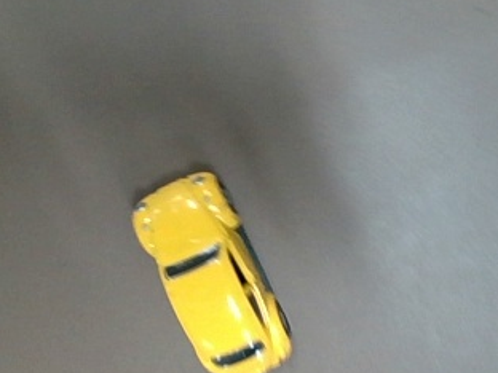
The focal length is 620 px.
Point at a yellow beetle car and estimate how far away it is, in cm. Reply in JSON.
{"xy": [187, 223], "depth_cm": 28.2}
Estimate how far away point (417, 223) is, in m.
0.295
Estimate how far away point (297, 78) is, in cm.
28.9
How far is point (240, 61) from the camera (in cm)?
29.1
